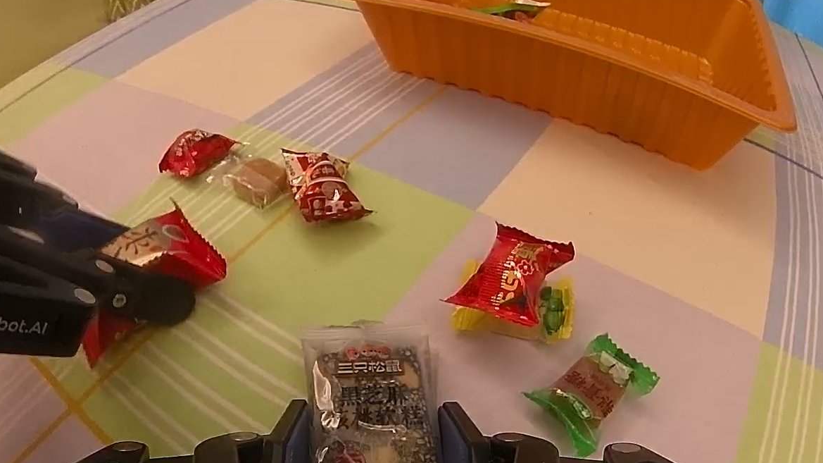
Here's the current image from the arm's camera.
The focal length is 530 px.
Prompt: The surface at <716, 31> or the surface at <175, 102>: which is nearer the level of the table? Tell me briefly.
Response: The one that's lower is the surface at <175, 102>.

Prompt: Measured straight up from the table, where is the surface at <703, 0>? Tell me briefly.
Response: Measured up from the table, the surface at <703, 0> is at 57 mm.

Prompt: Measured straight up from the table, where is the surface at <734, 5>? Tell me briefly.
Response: The surface at <734, 5> is 64 mm above the table.

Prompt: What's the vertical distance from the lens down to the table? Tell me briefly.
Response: The camera is 164 mm above the table.

